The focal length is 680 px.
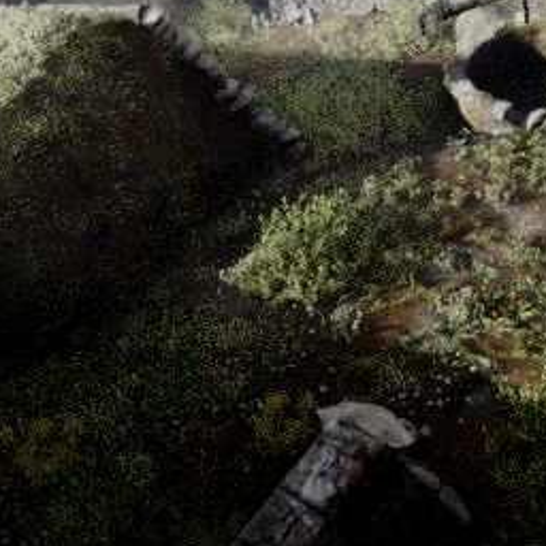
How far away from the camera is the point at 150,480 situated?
6.75 metres

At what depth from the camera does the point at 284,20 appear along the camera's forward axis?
16364 mm

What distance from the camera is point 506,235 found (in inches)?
351

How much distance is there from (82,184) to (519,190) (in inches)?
221

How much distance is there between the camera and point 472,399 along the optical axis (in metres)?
7.02

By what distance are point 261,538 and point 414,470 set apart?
1422mm

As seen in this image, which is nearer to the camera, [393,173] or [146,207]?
[146,207]

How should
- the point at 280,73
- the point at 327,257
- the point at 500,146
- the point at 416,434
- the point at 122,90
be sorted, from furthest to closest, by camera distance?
the point at 280,73 > the point at 500,146 > the point at 122,90 > the point at 327,257 > the point at 416,434

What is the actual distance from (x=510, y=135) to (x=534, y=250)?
2664 millimetres

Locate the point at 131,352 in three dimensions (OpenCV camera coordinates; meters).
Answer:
(-1.82, 1.03, 8.49)

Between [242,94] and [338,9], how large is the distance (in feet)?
20.3

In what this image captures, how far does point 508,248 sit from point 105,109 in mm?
5437

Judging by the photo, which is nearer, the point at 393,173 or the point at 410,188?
the point at 410,188

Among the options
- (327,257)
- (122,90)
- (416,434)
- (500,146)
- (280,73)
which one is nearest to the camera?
(416,434)

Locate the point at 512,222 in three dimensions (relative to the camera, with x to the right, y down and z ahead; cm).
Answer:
(278, -51, 906)

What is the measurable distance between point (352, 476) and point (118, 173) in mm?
6716

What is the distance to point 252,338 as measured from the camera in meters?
8.24

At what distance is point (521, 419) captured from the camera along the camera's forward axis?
666 centimetres

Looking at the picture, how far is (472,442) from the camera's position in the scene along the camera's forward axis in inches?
259

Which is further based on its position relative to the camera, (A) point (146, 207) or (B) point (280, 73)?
(B) point (280, 73)

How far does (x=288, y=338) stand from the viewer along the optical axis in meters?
8.09

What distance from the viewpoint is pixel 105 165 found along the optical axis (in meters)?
9.51

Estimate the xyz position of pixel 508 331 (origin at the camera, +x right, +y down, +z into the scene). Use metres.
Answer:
(2.36, 0.67, 7.60)
